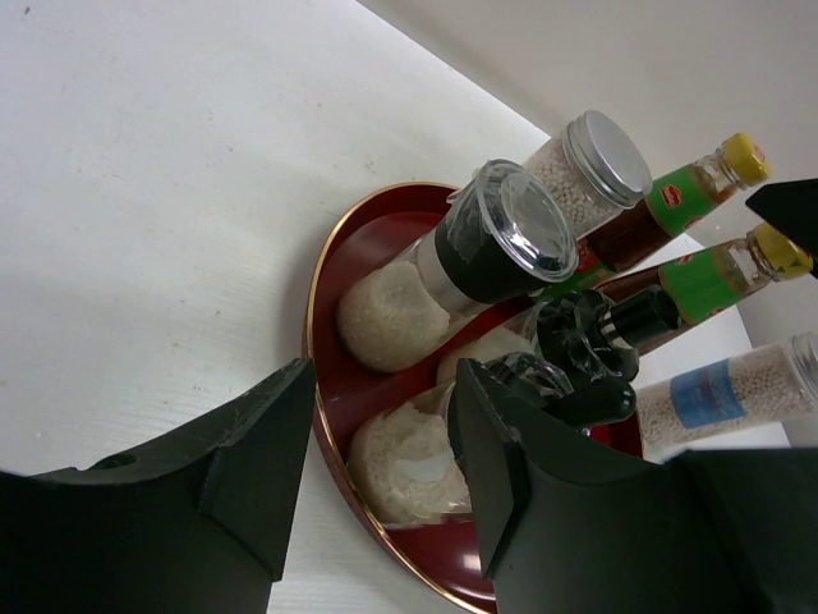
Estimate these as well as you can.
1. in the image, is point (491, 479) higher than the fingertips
No.
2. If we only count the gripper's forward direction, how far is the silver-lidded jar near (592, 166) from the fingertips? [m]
Still 0.141 meters.
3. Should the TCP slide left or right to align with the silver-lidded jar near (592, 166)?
The answer is right.
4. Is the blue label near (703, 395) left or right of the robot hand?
Should be right.
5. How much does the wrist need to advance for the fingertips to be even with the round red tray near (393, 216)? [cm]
The round red tray near (393, 216) is 20.8 centimeters ahead.
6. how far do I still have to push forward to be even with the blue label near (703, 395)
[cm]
12.7 centimeters.
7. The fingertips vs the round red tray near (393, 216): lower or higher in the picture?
The fingertips are lower in the picture.
